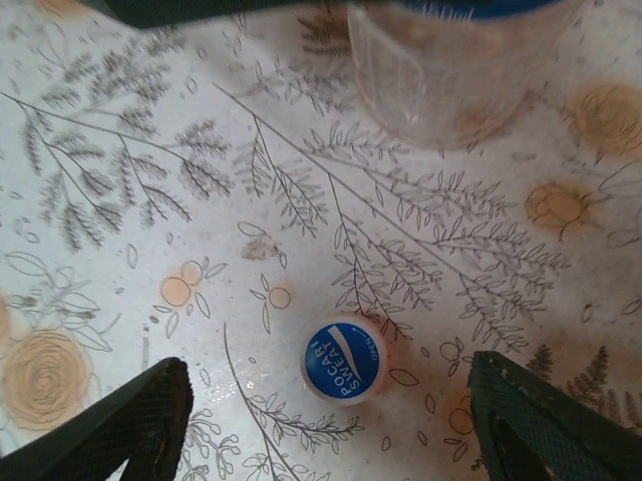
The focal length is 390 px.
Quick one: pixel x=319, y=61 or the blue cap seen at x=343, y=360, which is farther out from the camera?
pixel x=319, y=61
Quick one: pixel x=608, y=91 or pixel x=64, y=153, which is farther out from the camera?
pixel x=64, y=153
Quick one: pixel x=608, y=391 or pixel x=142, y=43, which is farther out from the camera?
pixel x=142, y=43
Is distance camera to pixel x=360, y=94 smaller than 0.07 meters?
no
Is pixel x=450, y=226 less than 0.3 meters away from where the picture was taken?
yes
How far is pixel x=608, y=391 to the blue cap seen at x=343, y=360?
about 0.09 meters
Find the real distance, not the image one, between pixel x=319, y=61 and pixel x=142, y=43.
about 0.08 meters
